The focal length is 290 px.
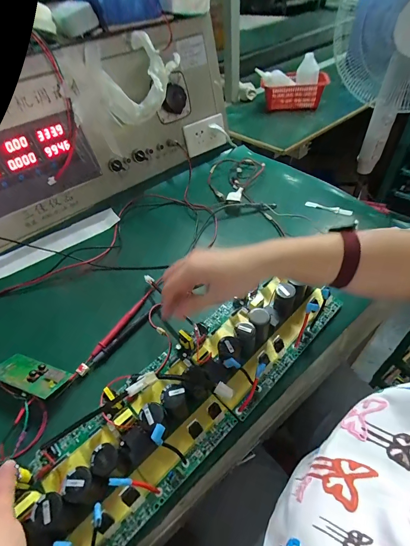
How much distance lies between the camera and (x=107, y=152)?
641mm

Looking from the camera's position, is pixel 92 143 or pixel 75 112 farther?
pixel 92 143

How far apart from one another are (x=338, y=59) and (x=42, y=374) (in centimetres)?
92.6

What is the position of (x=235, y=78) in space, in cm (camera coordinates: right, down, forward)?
(9.8, -63.9, 96.3)

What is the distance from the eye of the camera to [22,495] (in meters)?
0.315

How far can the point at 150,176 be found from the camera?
27.13 inches

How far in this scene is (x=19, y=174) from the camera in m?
0.549

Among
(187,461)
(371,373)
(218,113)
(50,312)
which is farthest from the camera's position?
(371,373)

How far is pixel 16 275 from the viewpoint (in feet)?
1.798

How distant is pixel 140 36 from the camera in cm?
53.5

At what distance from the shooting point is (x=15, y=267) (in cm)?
58.0

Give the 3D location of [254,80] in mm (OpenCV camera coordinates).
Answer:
(158, -617, 939)

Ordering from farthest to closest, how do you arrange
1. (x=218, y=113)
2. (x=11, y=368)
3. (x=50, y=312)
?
(x=218, y=113) → (x=50, y=312) → (x=11, y=368)

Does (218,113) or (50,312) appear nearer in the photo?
(50,312)

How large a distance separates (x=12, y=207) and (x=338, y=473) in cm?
65.0

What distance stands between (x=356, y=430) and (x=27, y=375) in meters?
0.398

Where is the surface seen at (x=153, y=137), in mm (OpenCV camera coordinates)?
(-118, -308, 665)

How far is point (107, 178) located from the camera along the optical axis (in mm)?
630

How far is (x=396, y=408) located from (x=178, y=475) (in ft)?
0.782

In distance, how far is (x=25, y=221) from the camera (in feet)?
1.935

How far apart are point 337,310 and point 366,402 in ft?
0.638

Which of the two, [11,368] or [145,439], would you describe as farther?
[11,368]

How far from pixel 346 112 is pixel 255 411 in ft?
3.075
